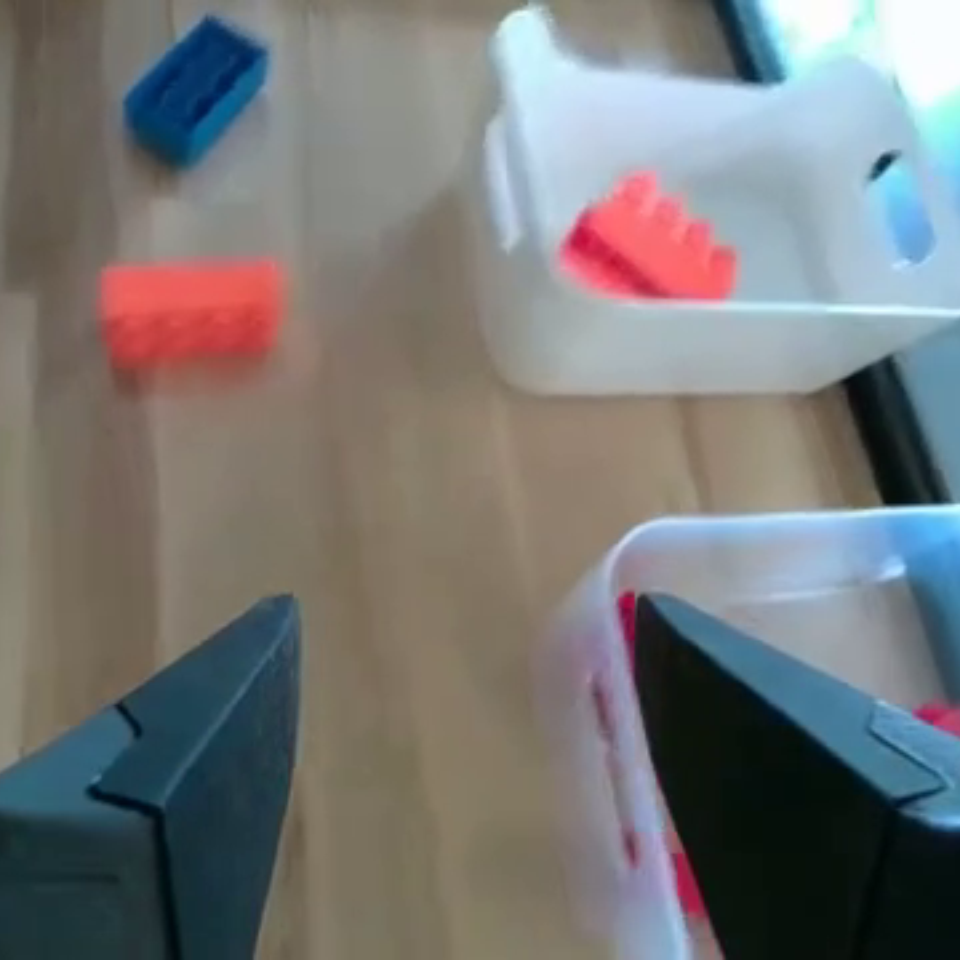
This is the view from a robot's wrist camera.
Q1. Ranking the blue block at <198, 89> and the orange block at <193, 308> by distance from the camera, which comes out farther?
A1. The blue block, it's more distant.

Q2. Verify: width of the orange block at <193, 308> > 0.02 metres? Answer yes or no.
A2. yes

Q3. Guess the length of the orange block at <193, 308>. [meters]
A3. My estimate is 0.065 metres.

